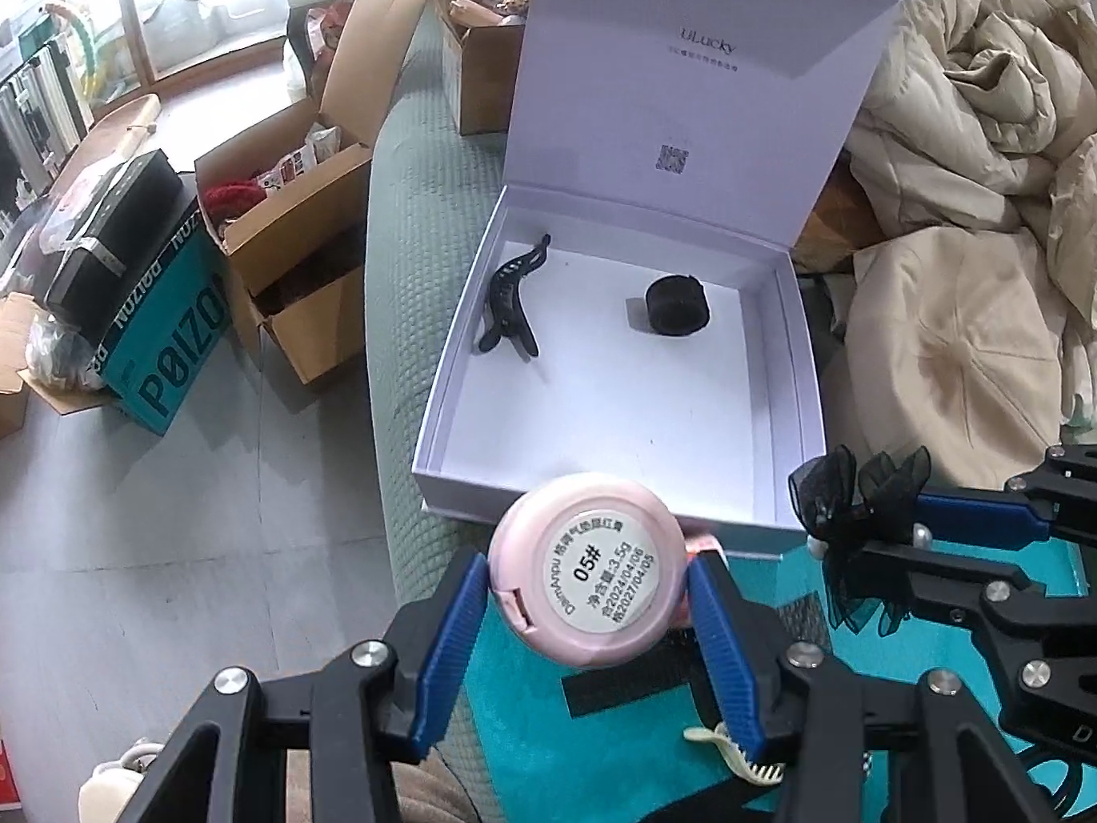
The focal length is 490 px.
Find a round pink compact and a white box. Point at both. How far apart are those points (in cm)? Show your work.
Round pink compact: pixel (588, 552), depth ≈ 11.6 cm
White box: pixel (704, 46), depth ≈ 22.0 cm
Difference in the image plane ≈ 26.7 cm
Depth difference = 22.0 - 11.6 = 10.4 cm
Straight-line distance = √(difference in the image plane² + depth difference²) = √(26.7² + 10.4²) = 28.7 cm
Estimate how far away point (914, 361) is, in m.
0.256
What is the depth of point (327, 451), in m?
0.715
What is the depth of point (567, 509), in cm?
11.7
